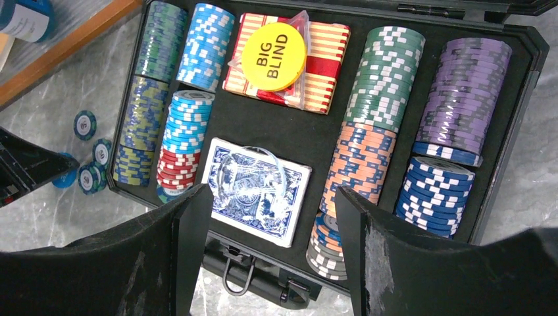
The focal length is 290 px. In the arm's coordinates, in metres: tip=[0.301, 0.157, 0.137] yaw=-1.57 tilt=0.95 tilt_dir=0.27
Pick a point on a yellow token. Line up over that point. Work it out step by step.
Yellow token: at (274, 54)
Where the gripper would land: (310, 184)
Gap right in the picture ≈ -0.021 m
Gap up in the picture ≈ 0.095 m
Picture right, in the arm's axes = (cos(yaw), sin(yaw)) = (cos(-1.57), sin(-1.57)) = (0.001, -1.000)
Picture up, in the arm's axes = (-sin(yaw), cos(yaw)) = (1.000, 0.001)
Move = gap right × picture right + gap up × picture up = -0.021 × (0.001, -1.000) + 0.095 × (1.000, 0.001) = (0.095, 0.021) m
Target = tip + move = (0.301, 0.157) + (0.095, 0.021) = (0.396, 0.178) m
Distance to move = √(0.095² + 0.021²) = 0.097 m
Lined up already (within 0.02 m)? 0.097 ≥ 0.02, so no
